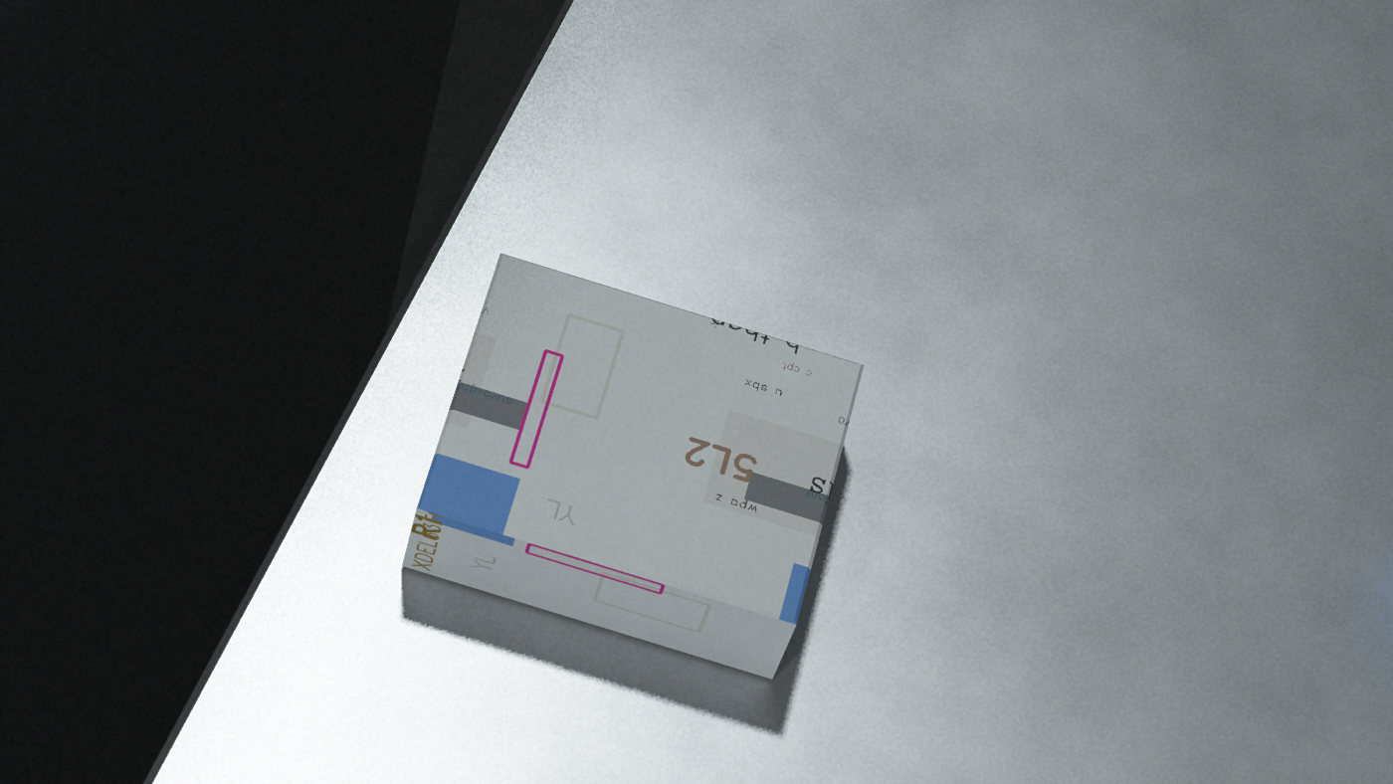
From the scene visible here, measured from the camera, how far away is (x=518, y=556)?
2.721 feet

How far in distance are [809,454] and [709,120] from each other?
0.355 feet

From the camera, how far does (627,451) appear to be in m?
0.839

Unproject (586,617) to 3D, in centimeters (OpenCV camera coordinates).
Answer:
(-2.3, 4.8, 84.4)

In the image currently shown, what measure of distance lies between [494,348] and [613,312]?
2.8 centimetres

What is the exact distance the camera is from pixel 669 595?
32.59 inches

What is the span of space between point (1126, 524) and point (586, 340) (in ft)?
0.429

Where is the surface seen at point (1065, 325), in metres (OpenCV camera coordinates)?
(0.085, -0.015, 0.909)

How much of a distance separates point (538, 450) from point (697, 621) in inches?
1.94

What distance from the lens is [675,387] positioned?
849mm

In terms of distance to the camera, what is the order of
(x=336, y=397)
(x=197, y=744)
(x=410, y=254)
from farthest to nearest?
(x=410, y=254)
(x=336, y=397)
(x=197, y=744)

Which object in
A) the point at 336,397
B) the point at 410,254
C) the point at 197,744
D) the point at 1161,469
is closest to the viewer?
the point at 197,744

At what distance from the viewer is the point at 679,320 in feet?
2.815

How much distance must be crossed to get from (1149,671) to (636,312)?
0.137 meters

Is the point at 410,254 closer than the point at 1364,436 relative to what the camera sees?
No

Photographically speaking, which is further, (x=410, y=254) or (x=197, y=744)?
(x=410, y=254)

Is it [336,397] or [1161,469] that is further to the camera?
[336,397]

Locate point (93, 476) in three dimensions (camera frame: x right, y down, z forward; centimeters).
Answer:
(-18.5, 2.6, 121.5)

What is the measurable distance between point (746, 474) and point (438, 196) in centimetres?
98.5

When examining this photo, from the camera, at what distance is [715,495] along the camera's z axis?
0.837 meters

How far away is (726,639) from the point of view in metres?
0.837

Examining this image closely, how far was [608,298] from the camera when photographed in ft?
2.813

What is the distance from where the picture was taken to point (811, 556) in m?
0.834
